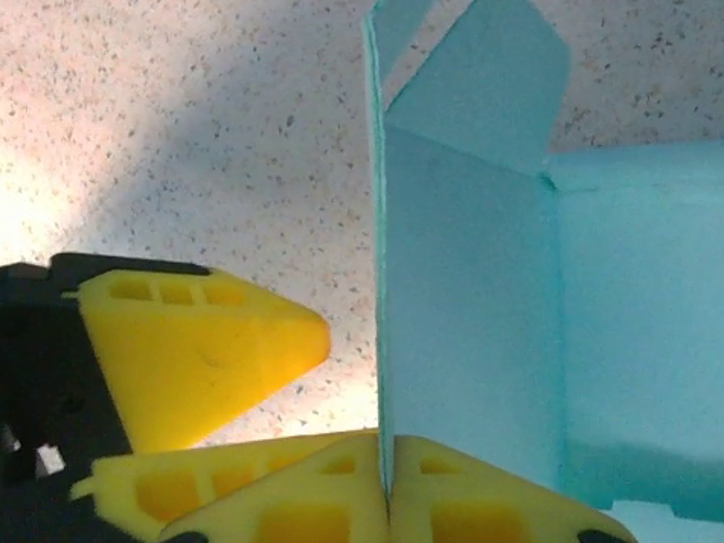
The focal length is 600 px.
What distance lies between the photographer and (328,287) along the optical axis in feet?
0.894

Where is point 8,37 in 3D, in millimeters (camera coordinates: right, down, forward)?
(-209, -138, 350)

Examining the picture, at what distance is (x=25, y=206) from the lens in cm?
34.6

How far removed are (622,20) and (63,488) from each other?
0.767 ft

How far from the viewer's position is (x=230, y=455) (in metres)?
0.108

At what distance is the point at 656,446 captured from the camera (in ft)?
0.701

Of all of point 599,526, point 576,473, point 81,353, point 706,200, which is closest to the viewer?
point 599,526

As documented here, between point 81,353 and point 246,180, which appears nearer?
point 81,353

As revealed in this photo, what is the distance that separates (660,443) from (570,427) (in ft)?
0.103

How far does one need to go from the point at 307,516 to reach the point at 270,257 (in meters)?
0.217

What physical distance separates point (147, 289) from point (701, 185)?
0.184 metres

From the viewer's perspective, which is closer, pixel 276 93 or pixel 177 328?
pixel 177 328

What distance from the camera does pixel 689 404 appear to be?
0.208 m

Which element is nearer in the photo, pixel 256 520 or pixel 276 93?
pixel 256 520

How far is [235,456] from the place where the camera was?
0.108 metres

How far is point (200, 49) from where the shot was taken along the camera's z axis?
298mm

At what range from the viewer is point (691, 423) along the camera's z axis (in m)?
0.208

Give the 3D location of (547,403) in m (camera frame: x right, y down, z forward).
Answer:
(0.068, 0.048, 0.217)

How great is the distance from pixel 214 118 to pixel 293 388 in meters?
0.137

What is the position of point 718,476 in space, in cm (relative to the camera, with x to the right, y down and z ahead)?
(12.4, 7.1, 20.5)

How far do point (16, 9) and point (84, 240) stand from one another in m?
0.147

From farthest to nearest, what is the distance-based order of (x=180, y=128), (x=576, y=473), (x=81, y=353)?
1. (x=180, y=128)
2. (x=576, y=473)
3. (x=81, y=353)

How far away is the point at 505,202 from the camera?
0.653ft
